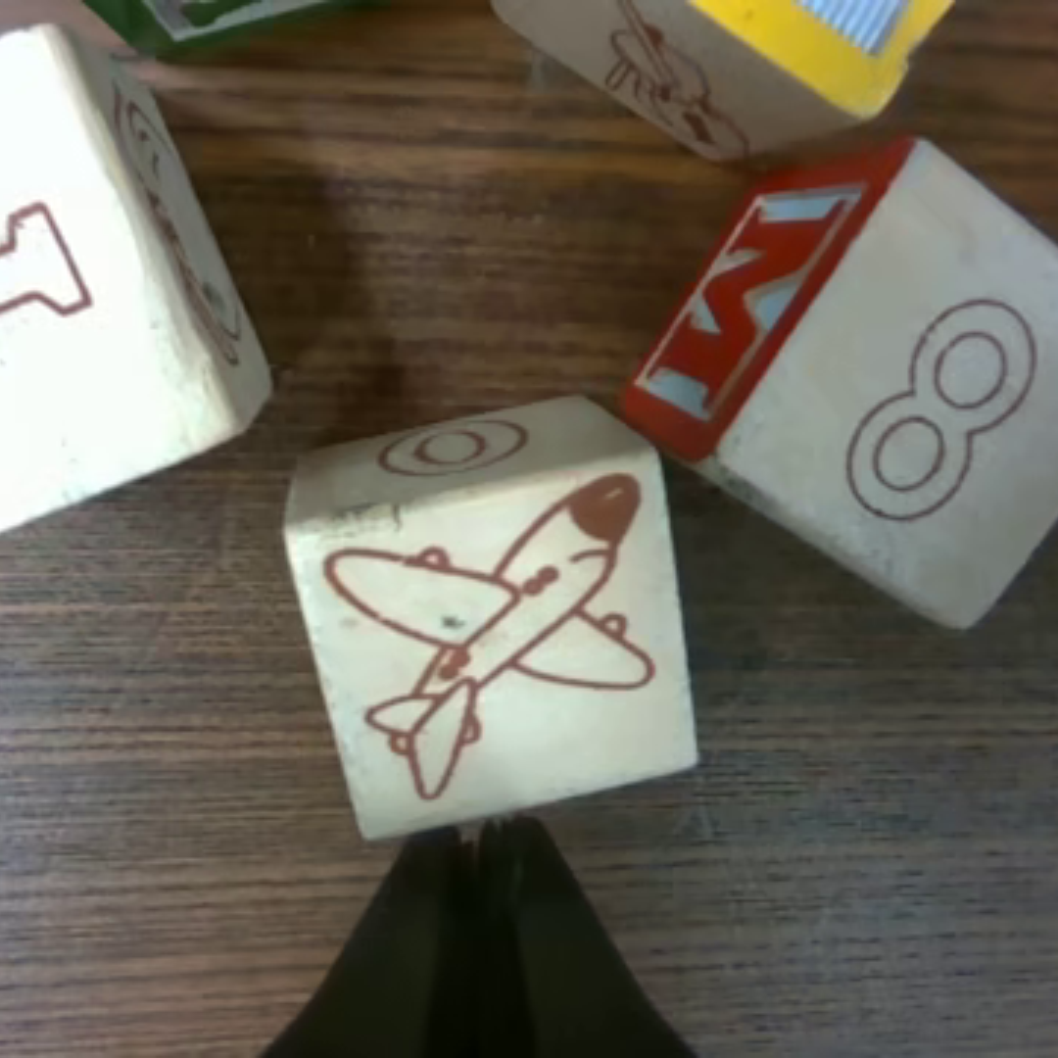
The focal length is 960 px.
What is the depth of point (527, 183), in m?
0.098
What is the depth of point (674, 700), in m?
0.082
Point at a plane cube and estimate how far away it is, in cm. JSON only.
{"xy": [480, 553], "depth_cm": 7.6}
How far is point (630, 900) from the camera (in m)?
0.124
